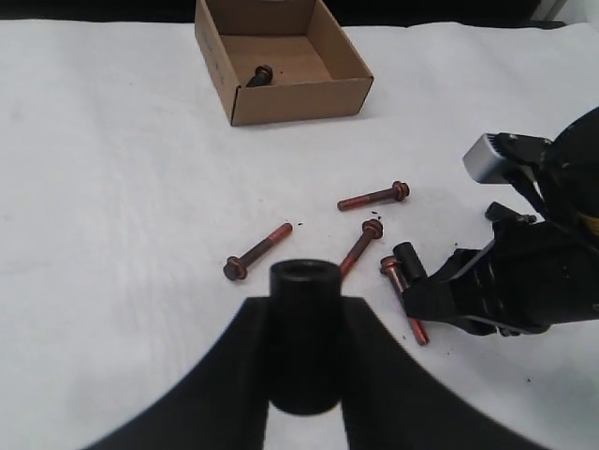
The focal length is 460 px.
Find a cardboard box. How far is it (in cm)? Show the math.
Pixel: (231, 22)
Edge pixels: (206, 63), (355, 52)
Apparent size = √((355 − 206)² + (63 − 52)²) = 149 px
Real size ≈ 16.0 cm
Depth = focal length × real size / apparent size = 460 × 16.0 / 149 = 49.4 cm
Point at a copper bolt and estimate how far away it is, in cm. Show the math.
Pixel: (398, 192)
Edge pixels: (342, 211), (408, 187)
Apparent size = √((408 − 342)² + (211 − 187)²) = 70 px
Real size ≈ 6.9 cm
Depth = focal length × real size / apparent size = 460 × 6.9 / 70 = 45.3 cm
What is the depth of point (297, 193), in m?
0.42
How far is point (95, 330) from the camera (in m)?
0.31
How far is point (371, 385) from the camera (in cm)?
7.8
